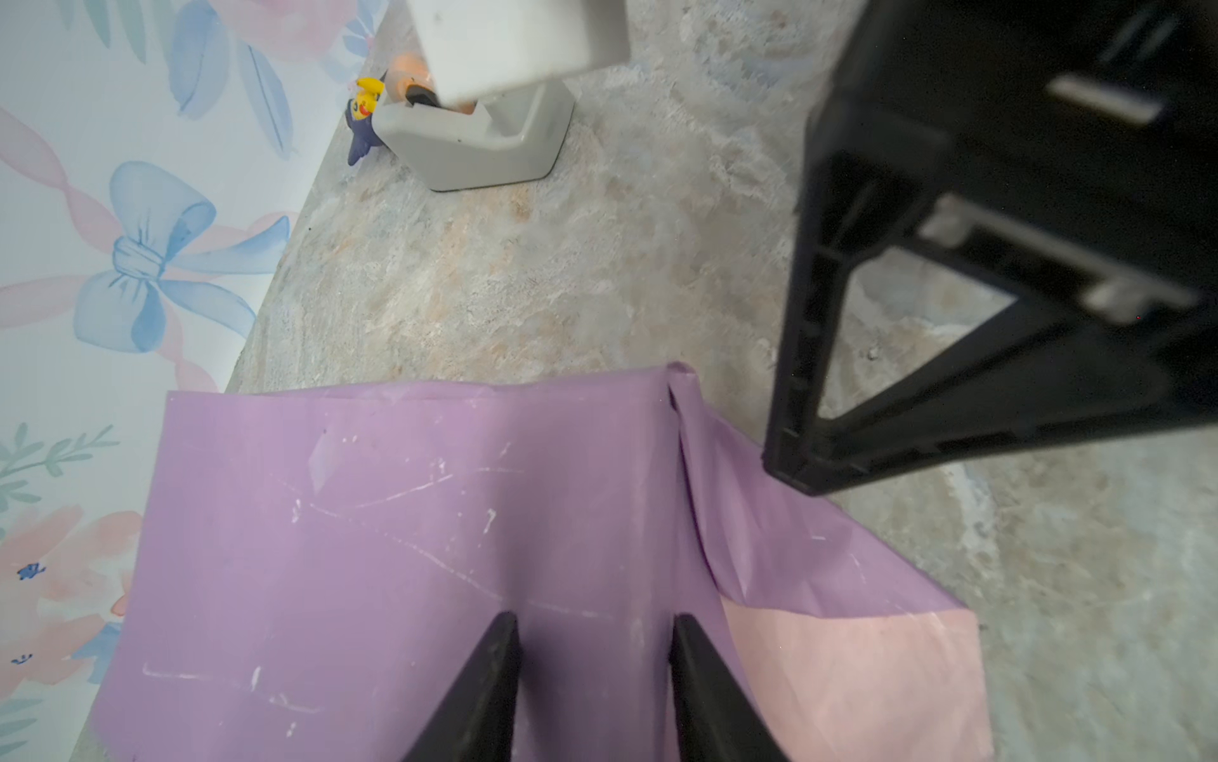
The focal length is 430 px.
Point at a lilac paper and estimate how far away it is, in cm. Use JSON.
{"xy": [357, 517], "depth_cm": 12.8}
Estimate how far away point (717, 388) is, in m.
0.167
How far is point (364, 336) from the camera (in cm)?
29.8
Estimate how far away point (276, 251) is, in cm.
42.9
